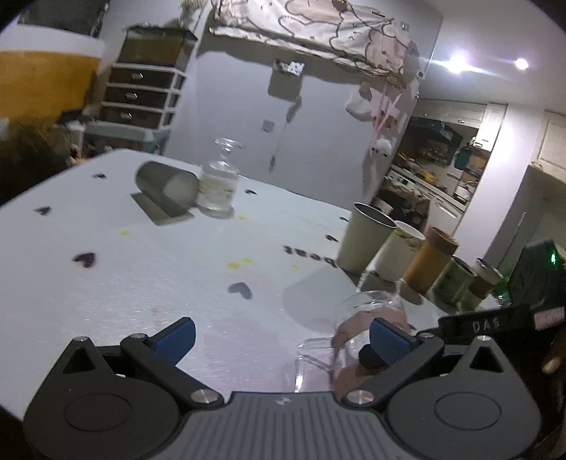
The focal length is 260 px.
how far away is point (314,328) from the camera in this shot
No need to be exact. about 0.29 m
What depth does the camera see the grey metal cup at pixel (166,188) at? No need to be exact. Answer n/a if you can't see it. about 0.35 m
